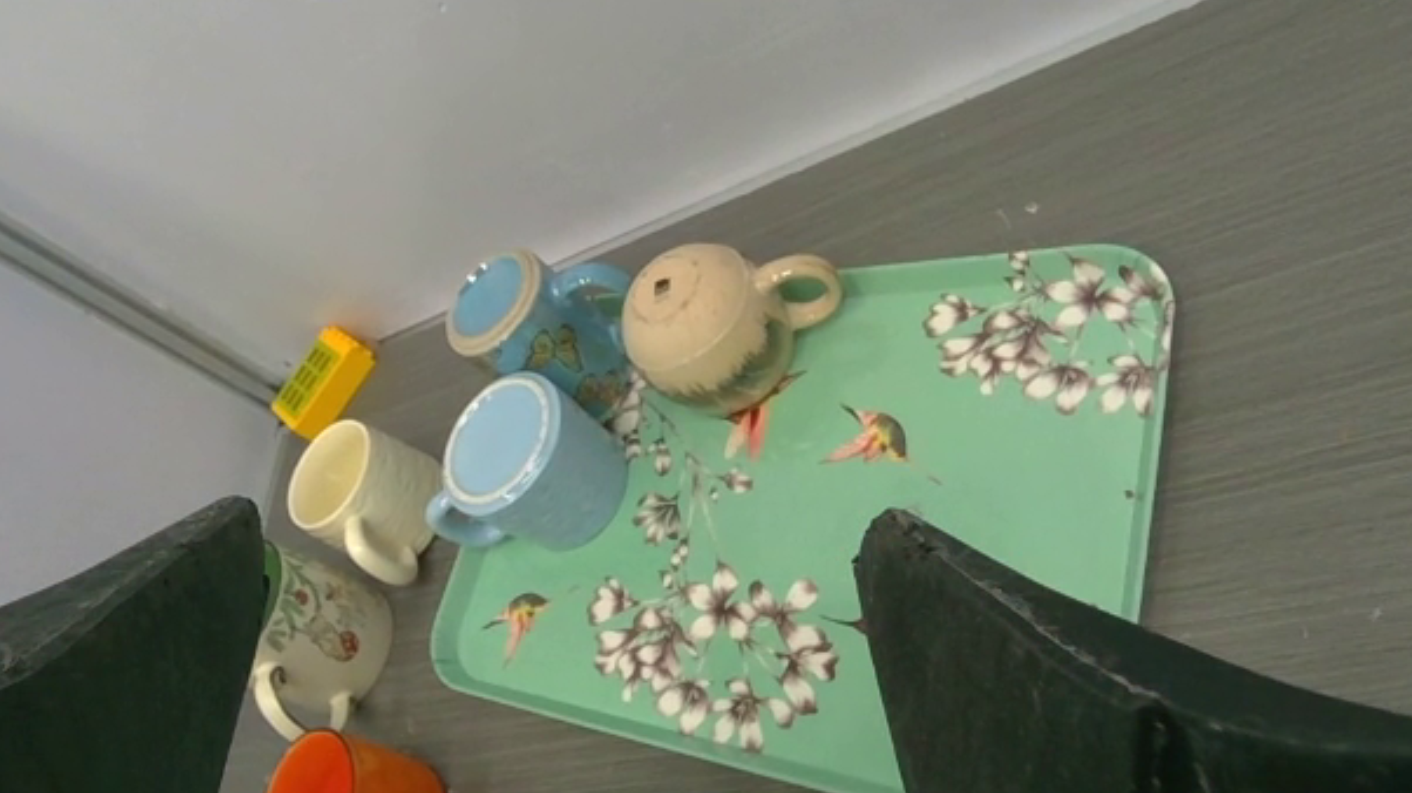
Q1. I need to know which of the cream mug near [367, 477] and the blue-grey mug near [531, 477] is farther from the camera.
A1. The cream mug, I'd say.

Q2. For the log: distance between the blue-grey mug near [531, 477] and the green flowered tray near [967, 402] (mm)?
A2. That's roughly 257 millimetres.

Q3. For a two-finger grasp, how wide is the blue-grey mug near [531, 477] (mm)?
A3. About 122 millimetres.

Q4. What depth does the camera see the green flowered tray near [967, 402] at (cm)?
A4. It's 55.8 centimetres away.

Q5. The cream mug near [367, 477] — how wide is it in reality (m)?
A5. 0.123 metres

